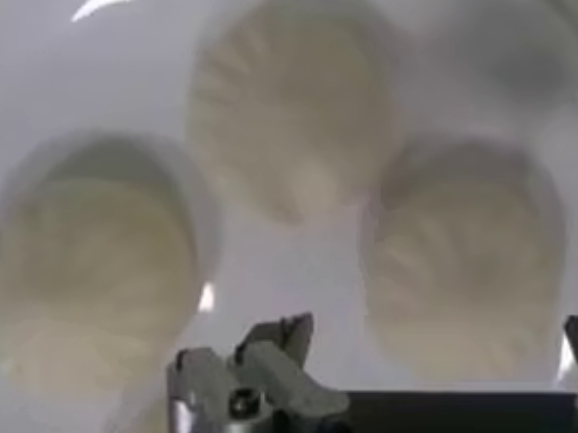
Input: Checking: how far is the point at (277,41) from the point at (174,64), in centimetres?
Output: 4.1
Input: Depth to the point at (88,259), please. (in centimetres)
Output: 27.1
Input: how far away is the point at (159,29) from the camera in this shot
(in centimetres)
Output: 26.6
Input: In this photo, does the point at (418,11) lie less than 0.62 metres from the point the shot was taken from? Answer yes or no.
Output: yes
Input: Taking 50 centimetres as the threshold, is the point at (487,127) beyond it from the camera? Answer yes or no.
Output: no
